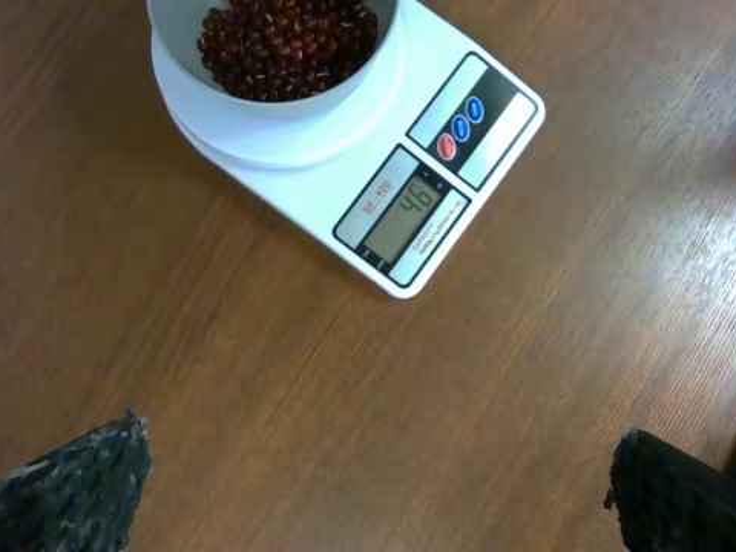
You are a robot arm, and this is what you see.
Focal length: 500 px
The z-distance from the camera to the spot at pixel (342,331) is 30.6 cm.
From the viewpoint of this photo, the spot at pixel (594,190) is 31.3 cm away.
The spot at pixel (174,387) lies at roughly 30.4 cm from the camera.
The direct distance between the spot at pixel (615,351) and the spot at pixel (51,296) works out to 35.0 cm.
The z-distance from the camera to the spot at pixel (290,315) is 30.7 cm.
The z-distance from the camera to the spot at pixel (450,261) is 31.0 cm.
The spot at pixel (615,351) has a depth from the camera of 30.3 cm.
